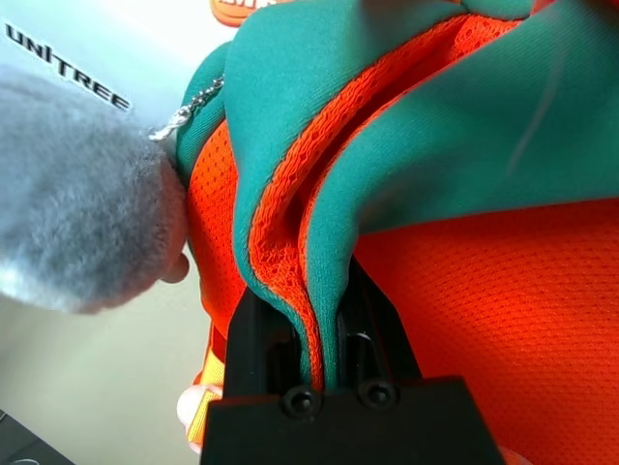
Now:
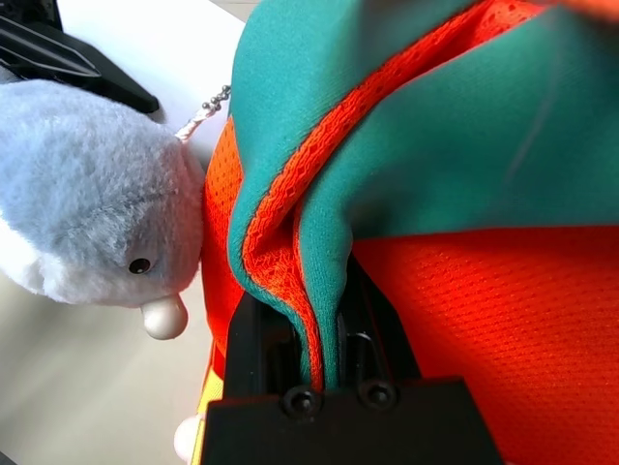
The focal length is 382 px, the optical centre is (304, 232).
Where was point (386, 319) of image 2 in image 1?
on the gripper
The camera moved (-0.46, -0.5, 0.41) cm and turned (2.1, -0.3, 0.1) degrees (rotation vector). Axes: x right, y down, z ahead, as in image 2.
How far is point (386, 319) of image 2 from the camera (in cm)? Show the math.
In image 1: it moves with the camera, so can't triangulate
Depth by eye ~ 8.8 cm
